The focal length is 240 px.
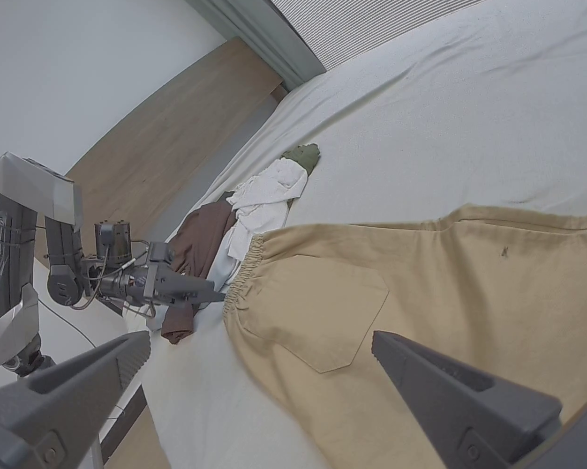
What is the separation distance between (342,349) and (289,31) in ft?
4.575

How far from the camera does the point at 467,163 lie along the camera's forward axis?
0.870ft

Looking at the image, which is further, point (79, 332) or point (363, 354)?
point (79, 332)

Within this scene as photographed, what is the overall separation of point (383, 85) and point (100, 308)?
122.7 centimetres

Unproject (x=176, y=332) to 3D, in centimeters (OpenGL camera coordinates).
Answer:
(-21.2, -18.6, -40.3)

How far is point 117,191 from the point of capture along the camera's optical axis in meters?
0.791

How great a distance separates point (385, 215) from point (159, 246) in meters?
0.322

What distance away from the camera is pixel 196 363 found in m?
0.348

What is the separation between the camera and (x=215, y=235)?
1.677ft

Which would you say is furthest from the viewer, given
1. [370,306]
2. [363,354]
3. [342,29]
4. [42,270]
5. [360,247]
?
[342,29]

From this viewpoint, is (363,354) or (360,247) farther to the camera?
(360,247)

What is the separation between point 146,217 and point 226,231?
0.558m

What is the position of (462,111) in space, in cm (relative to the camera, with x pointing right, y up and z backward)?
(27.2, 18.4, -31.8)

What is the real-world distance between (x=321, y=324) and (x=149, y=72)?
127.6 centimetres

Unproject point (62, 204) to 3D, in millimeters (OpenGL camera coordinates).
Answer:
(-331, 38, -254)

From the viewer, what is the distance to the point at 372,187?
0.361 meters

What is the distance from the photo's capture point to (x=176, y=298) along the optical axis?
322 millimetres

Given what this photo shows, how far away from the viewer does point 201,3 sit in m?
0.944

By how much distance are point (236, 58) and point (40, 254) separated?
4.330 ft

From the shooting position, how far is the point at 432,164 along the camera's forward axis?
1.002 feet

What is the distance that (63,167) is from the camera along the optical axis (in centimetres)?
68.2

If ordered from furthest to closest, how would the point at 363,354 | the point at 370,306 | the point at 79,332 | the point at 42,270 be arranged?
the point at 79,332
the point at 42,270
the point at 370,306
the point at 363,354

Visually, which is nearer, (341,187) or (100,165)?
(341,187)
